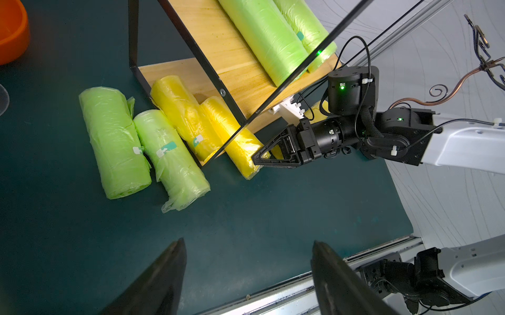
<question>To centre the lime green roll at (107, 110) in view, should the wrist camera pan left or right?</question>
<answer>left</answer>
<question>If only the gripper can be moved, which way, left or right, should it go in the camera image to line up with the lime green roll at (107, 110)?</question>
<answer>left</answer>
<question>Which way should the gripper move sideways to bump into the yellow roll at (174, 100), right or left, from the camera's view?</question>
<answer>left</answer>
